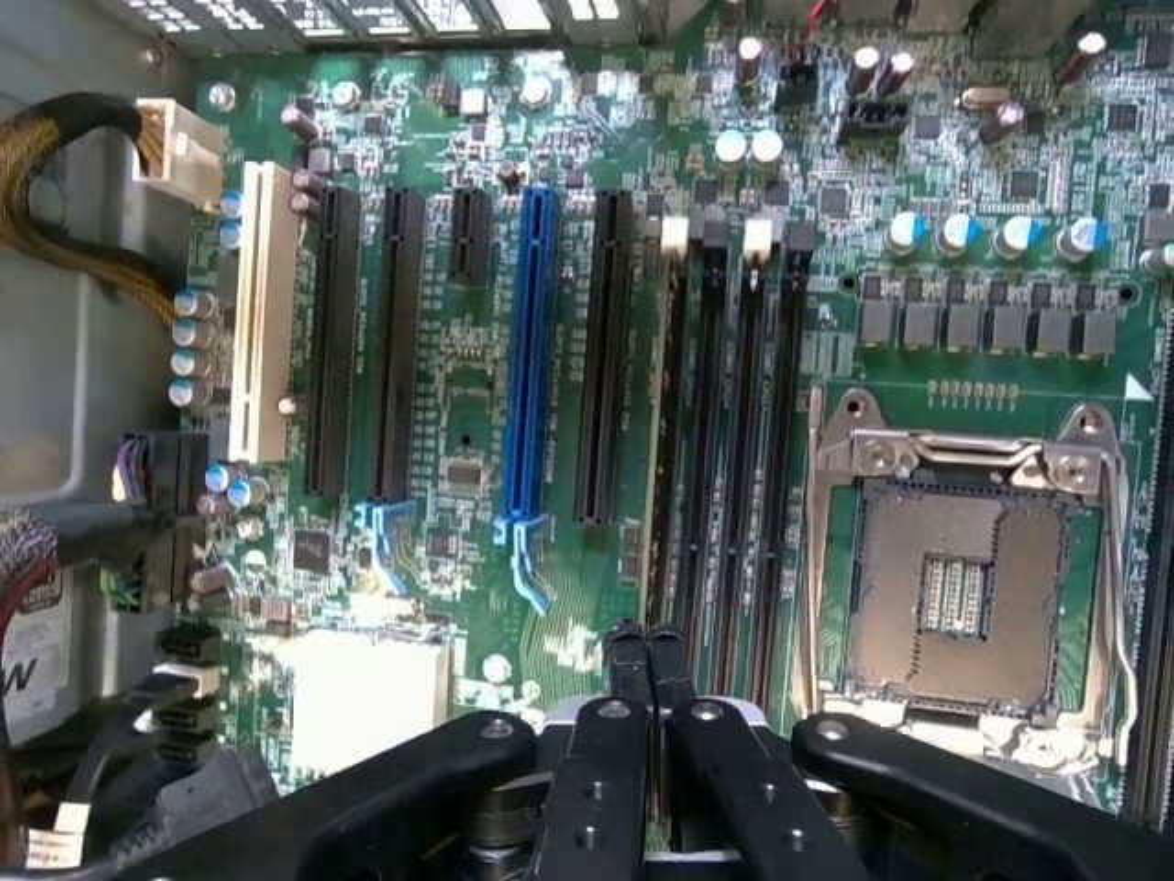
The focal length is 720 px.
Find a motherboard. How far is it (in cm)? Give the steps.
Position in the image: (747, 338)
Edge pixels: (173, 387), (1159, 411)
Size in the image = sqrt((1159 - 173)^2 + (411 - 387)^2) = 986 px
Actual size: about 26.9 cm
Depth = focal length * actual size / size in the image = 720 * 26.9 / 986 = 19.6 cm
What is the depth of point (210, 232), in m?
0.223
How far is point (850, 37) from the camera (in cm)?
18.6
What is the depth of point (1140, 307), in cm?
17.6
